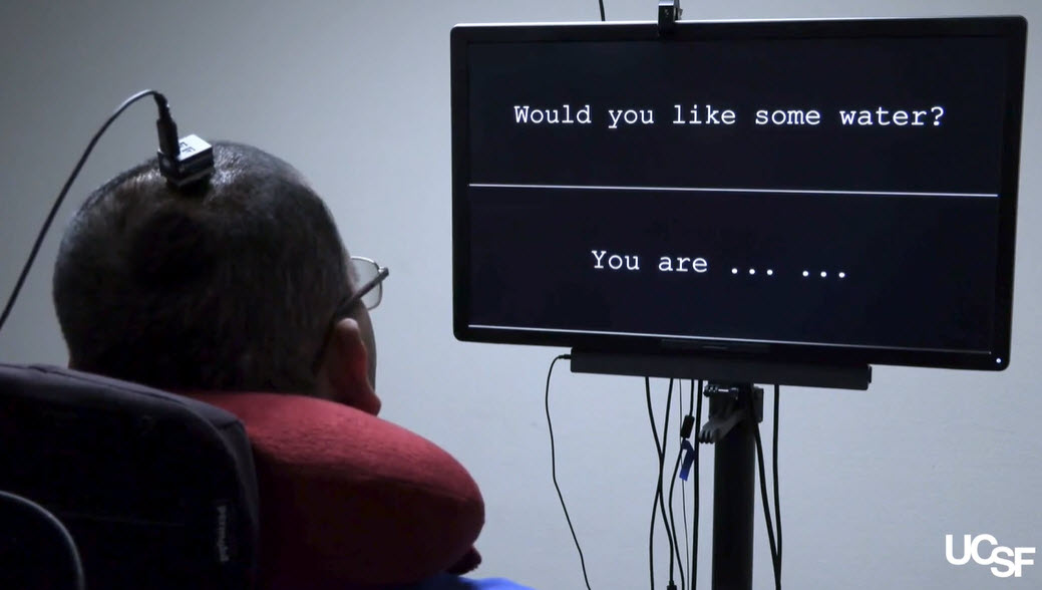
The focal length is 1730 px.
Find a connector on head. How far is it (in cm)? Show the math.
Location: (181, 153)
Opposite edges: (155, 94), (196, 183)
Span in pixels = sqrt((196 - 155)**2 + (183 - 94)**2) = 98 px
Actual span ~ 6.9 cm
Depth = focal length * actual span / span in pixels = 1730 * 6.9 / 98 = 121.8 cm
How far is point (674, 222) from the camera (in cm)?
158.6
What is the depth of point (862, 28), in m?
1.529
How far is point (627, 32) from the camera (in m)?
1.581
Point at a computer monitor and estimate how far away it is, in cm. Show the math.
Location: (739, 188)
Opposite edges: (455, 184), (1014, 192)
Span in pixels = sqrt((1014 - 455)**2 + (192 - 184)**2) = 559 px
Actual span ~ 50.6 cm
Depth = focal length * actual span / span in pixels = 1730 * 50.6 / 559 = 156.6 cm
